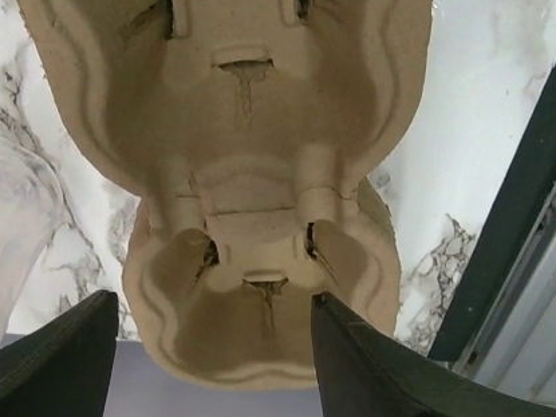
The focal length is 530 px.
The point at (414,196) has a depth from the camera of 0.260 m.
The point at (489,69) sits 0.220 m from the camera.
Of the point at (3,121) and the point at (46,353), the one sitting further away is the point at (3,121).
The distance from the camera to the point at (66,62) is 0.141 m.
Along the camera's viewing axis, the point at (113,195) is 0.259 m out.
